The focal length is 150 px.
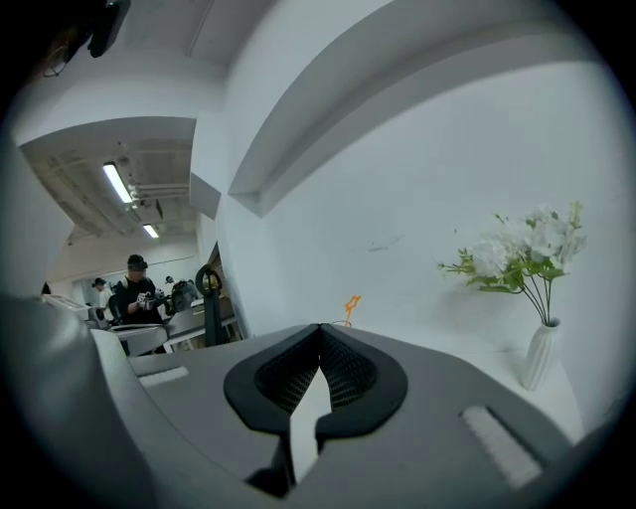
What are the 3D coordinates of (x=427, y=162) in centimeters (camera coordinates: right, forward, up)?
(21.7, 23.7, 17.9)

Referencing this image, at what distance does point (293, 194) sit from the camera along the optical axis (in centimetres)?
54.3

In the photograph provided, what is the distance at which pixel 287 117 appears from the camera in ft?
1.143

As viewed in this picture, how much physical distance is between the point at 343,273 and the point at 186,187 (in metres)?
3.307

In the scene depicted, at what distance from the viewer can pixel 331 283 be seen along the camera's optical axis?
47.4cm

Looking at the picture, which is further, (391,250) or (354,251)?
(354,251)

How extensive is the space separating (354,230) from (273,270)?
0.502 metres

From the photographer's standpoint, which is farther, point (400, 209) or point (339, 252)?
point (339, 252)

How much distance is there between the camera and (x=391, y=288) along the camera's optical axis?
1.101ft

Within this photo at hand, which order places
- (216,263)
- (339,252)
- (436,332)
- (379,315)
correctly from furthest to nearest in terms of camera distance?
1. (216,263)
2. (339,252)
3. (379,315)
4. (436,332)

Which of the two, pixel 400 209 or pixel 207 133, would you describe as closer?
pixel 400 209

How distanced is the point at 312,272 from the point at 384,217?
0.311 m

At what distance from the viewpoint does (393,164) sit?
0.942 ft

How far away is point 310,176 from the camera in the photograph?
1.532ft

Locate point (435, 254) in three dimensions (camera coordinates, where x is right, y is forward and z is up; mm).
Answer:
(233, 257, -5)

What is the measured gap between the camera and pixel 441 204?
0.772 ft

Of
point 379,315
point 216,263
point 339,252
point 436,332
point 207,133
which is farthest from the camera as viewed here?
point 216,263

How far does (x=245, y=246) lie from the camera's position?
0.690 m

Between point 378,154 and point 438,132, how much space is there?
0.467ft

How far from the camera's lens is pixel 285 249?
2.065ft

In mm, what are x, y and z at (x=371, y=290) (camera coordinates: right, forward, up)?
(136, 376, -103)

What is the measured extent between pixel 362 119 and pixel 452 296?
1.534ft

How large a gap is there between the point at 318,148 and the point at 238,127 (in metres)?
0.392
